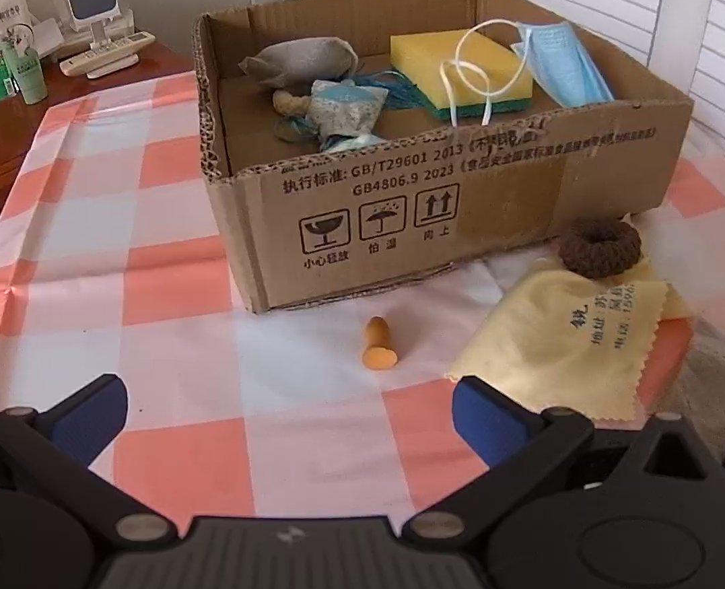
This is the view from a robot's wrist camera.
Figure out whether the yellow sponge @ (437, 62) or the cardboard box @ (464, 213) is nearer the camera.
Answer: The cardboard box.
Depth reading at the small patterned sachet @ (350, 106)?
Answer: 266 millimetres.
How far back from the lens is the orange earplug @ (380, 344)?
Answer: 203 millimetres.
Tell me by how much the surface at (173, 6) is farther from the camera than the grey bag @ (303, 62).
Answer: 498 millimetres.
